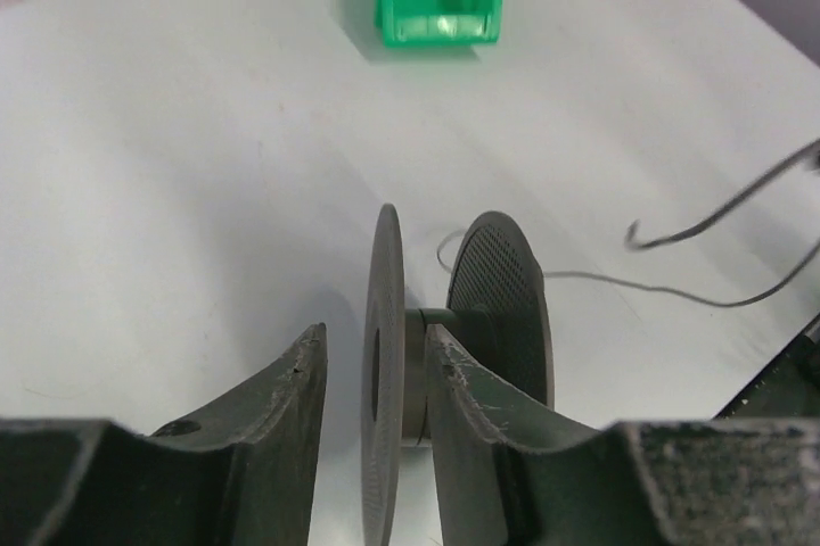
Determine whether the grey perforated reel is positioned to the right of the gripper in the frame. (yes/no)
Yes
Tell me whether the jaws would still fall short of the grey perforated reel once pushed 3 cm along their axis. (yes/no)
Yes
